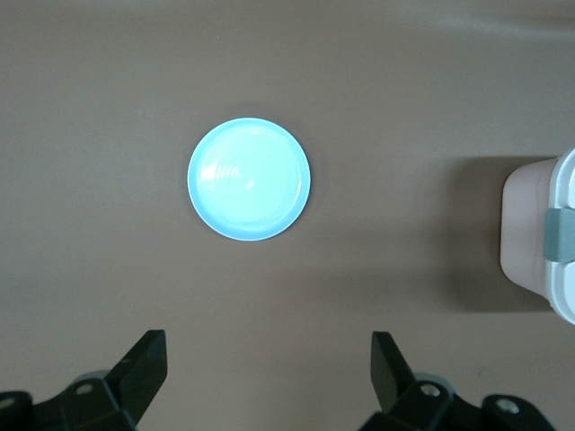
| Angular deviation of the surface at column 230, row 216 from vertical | 87° |
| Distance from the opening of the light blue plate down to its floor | 10 mm |
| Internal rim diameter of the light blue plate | 172 mm |
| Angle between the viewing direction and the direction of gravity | 4° |
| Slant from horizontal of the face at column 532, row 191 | 79° |
